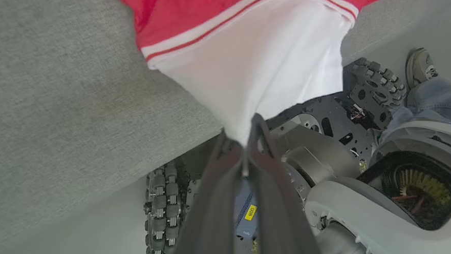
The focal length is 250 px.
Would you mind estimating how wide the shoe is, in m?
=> 0.099
